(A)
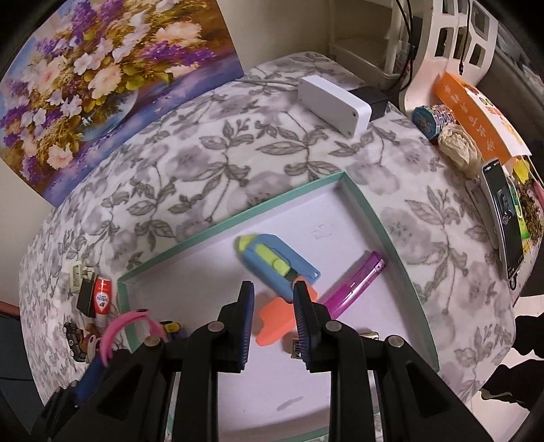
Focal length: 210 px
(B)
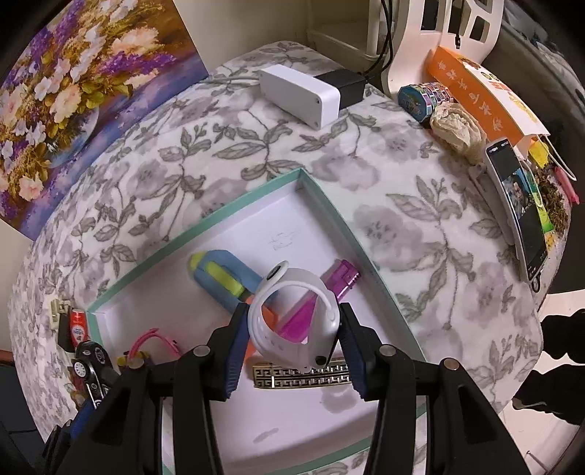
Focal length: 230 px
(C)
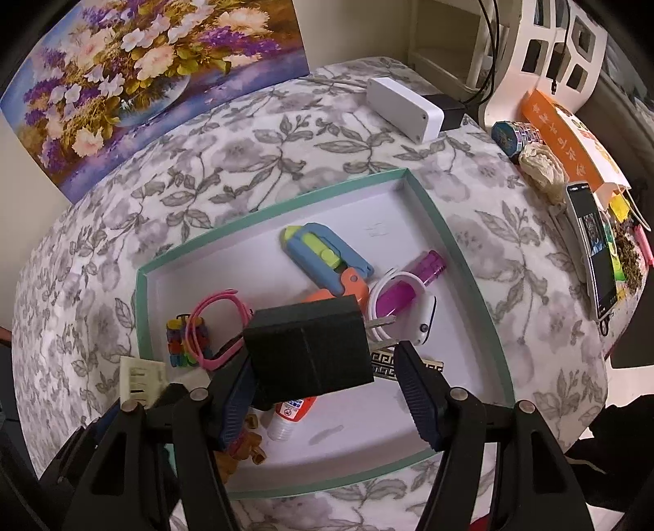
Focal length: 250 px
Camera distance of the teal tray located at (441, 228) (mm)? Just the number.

193

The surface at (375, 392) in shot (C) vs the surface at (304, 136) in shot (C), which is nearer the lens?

surface at (375, 392) in shot (C)

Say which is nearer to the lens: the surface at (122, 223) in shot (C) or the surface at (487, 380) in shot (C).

surface at (487, 380) in shot (C)

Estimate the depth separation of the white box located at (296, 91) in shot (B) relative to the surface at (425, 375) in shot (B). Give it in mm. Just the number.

136

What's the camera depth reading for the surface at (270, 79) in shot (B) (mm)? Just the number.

213

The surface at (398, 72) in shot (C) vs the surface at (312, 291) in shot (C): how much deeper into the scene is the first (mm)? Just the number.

112

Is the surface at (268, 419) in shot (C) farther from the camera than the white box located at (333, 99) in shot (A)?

Nope

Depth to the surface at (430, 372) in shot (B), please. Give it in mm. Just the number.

64

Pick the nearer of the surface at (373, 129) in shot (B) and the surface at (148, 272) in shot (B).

surface at (148, 272) in shot (B)

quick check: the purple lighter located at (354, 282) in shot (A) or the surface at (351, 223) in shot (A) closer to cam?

purple lighter located at (354, 282) in shot (A)

